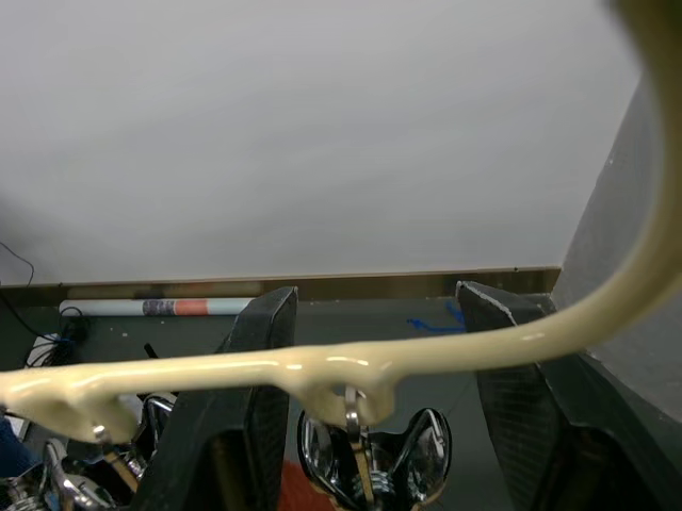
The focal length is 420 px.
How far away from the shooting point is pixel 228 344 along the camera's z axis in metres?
0.07

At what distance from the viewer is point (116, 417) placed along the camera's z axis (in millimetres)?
70

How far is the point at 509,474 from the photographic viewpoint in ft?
0.25

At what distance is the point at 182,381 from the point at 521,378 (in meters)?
0.06

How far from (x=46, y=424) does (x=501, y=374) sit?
0.08 meters

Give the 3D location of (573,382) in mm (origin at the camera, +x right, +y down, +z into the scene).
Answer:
(36, 21, 65)

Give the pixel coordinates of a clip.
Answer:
[352, 441]

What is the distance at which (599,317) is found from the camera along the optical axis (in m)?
0.07

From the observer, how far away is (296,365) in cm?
6.3

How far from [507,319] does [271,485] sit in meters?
0.05

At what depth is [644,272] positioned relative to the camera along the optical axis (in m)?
0.07

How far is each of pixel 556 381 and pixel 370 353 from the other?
1.15 inches

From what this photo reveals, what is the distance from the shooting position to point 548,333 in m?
0.07

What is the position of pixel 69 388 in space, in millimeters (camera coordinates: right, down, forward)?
(-42, 21, 63)

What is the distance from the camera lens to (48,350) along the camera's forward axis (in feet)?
3.34
